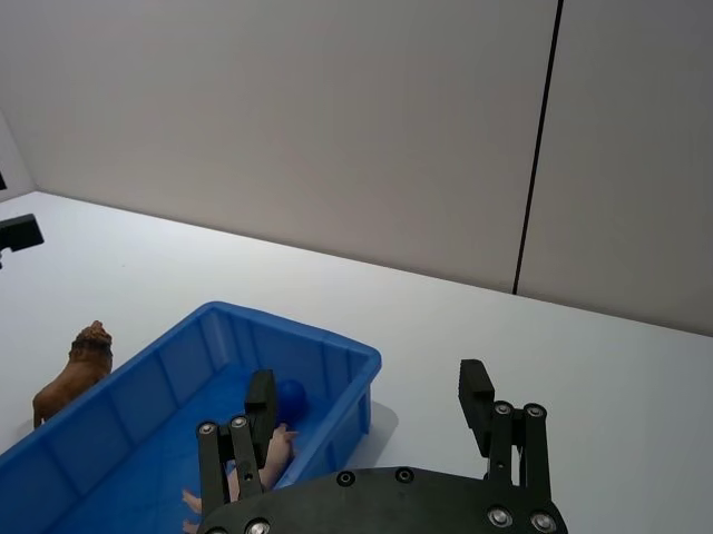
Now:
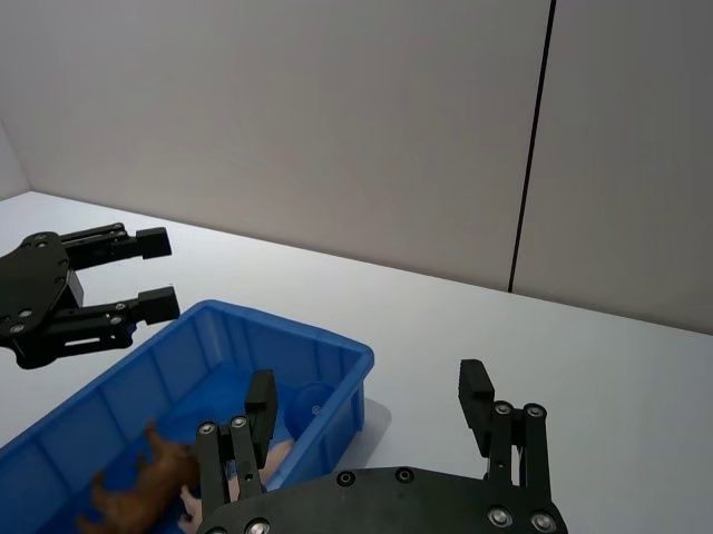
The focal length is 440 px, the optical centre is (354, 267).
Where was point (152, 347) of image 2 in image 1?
[158, 349]
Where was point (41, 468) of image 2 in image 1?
[49, 470]
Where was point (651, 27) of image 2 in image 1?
[658, 30]
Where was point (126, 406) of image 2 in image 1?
[133, 408]
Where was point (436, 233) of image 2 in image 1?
[440, 234]
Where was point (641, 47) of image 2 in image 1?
[648, 50]
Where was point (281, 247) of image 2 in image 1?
[285, 248]
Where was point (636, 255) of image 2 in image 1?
[641, 258]
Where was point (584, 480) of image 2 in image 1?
[590, 483]
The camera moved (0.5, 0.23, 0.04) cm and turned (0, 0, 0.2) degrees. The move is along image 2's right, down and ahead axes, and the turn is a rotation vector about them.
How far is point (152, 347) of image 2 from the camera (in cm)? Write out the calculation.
Same point in image 1: (158, 349)
Lens distortion: small
Without the rotation = (158, 349) rotated by (0, 0, -0.2) degrees = (158, 350)
Parallax in x = 158 - 152 = 6 px, too small to triangulate
Depth by eye ≈ 35.3 cm
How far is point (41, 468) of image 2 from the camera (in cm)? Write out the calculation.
Same point in image 1: (49, 470)
Lens distortion: small
Without the rotation = (49, 470) rotated by (0, 0, -0.2) degrees = (50, 471)
Parallax in x = 50 - 41 = 9 px, too small to triangulate
Depth by eye ≈ 28.8 cm
